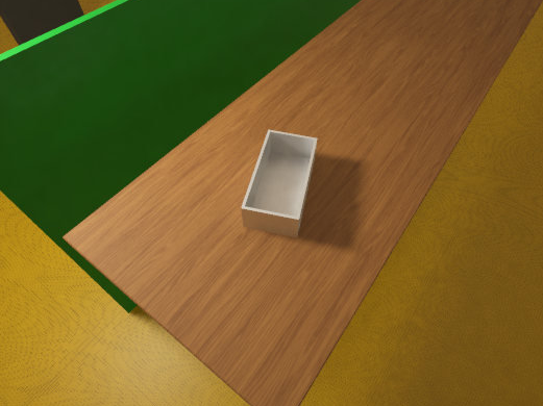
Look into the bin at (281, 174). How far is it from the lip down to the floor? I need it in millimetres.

63

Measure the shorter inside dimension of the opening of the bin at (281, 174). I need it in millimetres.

97

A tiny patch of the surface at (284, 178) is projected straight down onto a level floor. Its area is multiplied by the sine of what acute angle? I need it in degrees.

90

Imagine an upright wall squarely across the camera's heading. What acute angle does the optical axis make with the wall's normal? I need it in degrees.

57

